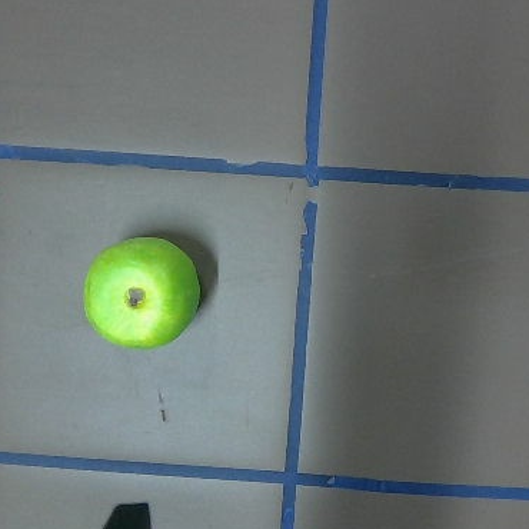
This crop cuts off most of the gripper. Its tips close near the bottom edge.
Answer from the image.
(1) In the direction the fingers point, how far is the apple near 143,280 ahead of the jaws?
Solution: I'd say 10.8in.
